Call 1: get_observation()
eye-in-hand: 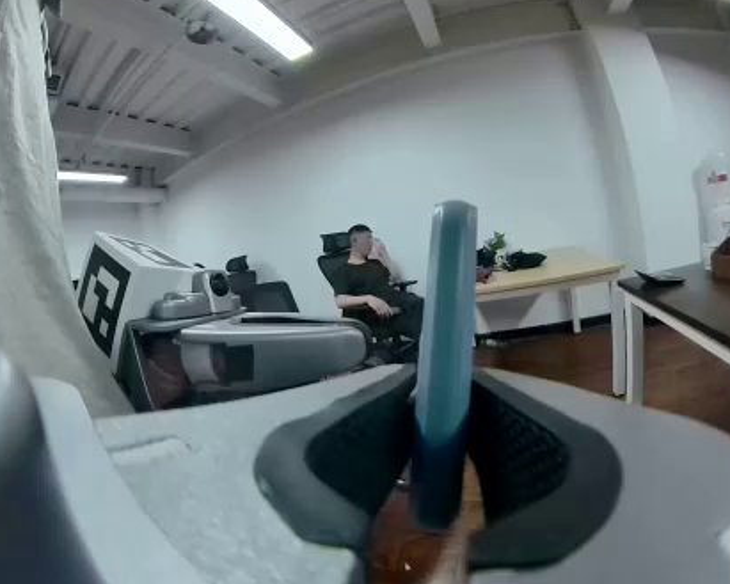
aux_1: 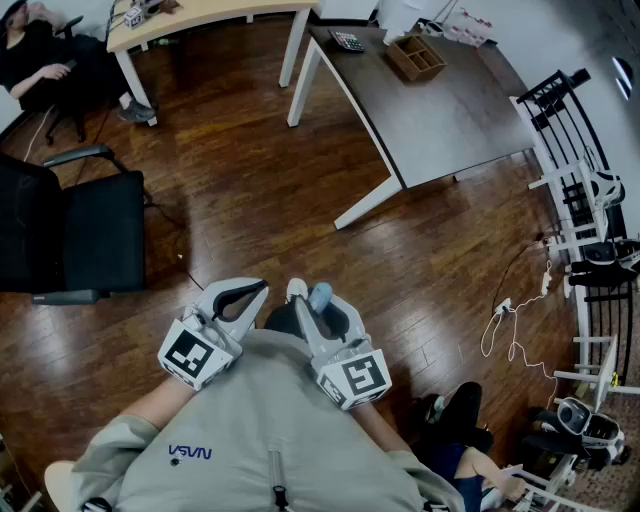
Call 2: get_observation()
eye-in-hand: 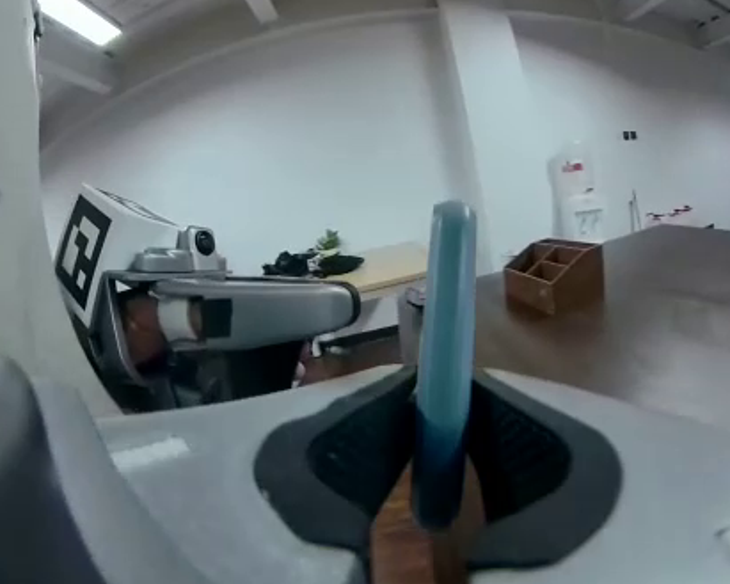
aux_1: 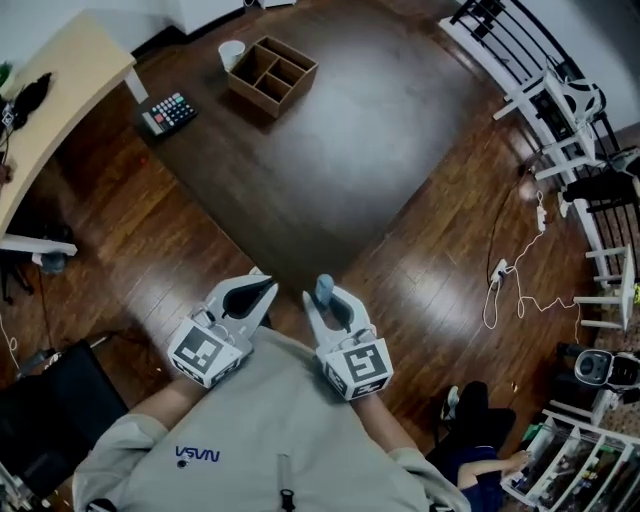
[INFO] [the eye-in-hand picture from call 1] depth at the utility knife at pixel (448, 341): 0.1 meters.
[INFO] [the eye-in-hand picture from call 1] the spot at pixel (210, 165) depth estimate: 3.2 meters.
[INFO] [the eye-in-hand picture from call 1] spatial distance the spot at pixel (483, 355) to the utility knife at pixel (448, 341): 2.3 meters.
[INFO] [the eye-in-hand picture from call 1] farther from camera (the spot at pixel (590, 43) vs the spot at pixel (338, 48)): The spot at pixel (338, 48).
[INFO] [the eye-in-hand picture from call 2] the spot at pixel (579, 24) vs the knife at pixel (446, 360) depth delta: 1.1 meters.
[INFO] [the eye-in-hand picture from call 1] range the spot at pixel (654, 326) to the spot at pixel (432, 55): 3.0 meters.
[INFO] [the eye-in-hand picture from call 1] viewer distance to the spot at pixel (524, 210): 1.8 meters.
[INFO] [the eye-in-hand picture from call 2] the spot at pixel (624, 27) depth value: 1.0 meters.
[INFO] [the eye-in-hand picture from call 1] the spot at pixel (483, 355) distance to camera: 2.1 meters.
